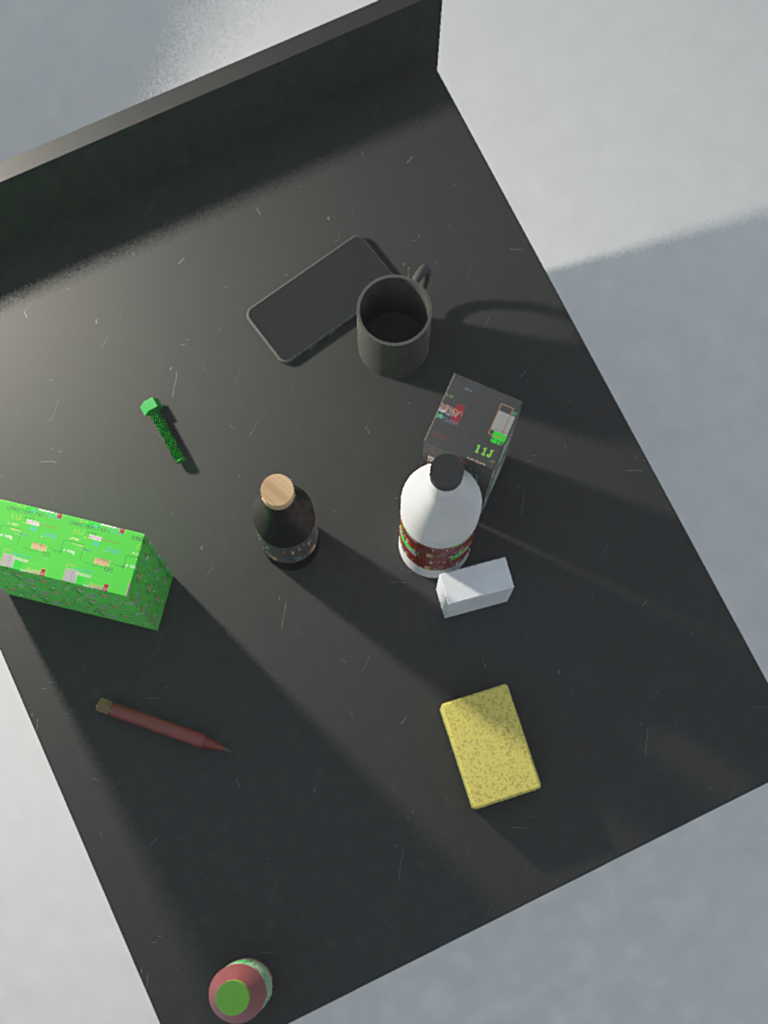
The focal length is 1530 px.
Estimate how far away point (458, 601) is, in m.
1.52
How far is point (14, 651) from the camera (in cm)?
159.1
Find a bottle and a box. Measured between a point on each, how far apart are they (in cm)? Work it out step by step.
Bottle: pixel (438, 517), depth ≈ 140.1 cm
Box: pixel (81, 565), depth ≈ 140.7 cm
Gap in the image plane ≈ 33.2 cm
Depth gap = 140.7 - 140.1 = 0.6 cm
Total distance = √(gap in the image plane² + depth gap²) = √(33.2² + 0.6²) = 33.2 cm
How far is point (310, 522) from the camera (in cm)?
147.8
